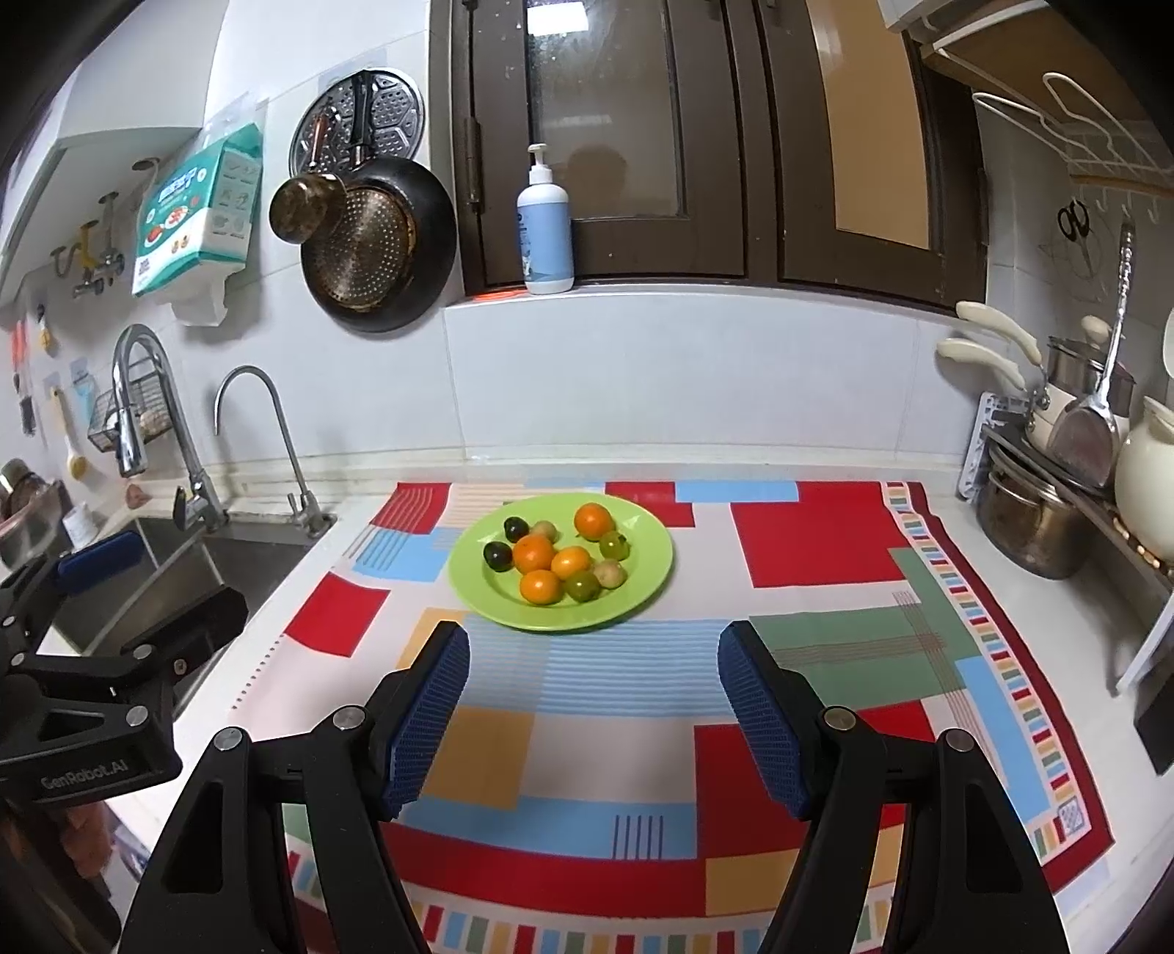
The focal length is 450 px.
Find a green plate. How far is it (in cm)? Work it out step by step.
Pixel: (491, 594)
Endpoints: (449, 570), (672, 555)
Apparent size = √((672 − 449)² + (570 − 555)²) = 224 px
Real size ≈ 21.5 cm
Depth = focal length × real size ÷ apparent size = 450 × 21.5 ÷ 224 = 43.2 cm
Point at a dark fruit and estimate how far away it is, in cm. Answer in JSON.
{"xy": [499, 558], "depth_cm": 42.6}
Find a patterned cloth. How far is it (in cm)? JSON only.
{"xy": [596, 809], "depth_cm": 23.2}
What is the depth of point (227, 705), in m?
0.267
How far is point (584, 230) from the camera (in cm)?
48.6
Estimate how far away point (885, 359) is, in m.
0.456
